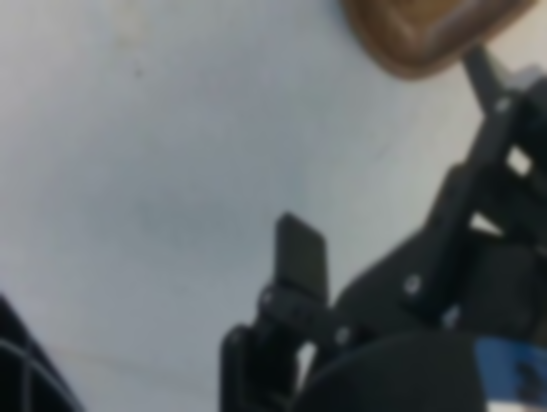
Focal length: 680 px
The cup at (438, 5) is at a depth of 12 inches.
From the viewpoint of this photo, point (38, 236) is 19 inches away.
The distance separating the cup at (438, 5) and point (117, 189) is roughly 9 inches.
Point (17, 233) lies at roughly 19 inches from the camera.
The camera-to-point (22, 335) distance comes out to 23 inches.
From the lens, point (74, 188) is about 17 inches away.
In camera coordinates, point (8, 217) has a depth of 18 inches.
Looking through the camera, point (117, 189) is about 17 inches away.
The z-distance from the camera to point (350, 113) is 14 inches.
